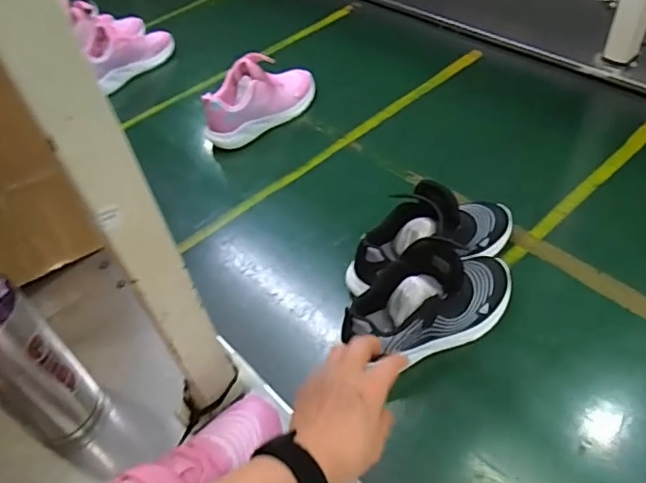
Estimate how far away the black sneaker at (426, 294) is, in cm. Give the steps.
Edge pixels: (345, 308), (507, 308)
Actual size across the line of sight ≈ 18.3 cm
Apparent size = 507 − 345 = 162 px
Focal length ≈ 540 px
Distance = focal length × actual size / apparent size = 540 × 18.3 / 162 = 61.0 cm
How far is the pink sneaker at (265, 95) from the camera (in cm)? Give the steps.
Edge pixels: (204, 132), (311, 73)
Actual size across the line of sight ≈ 21.3 cm
Apparent size = √((311 − 204)² + (132 − 73)²) = 122 px
Distance = focal length × actual size / apparent size = 540 × 21.3 / 122 = 94.3 cm
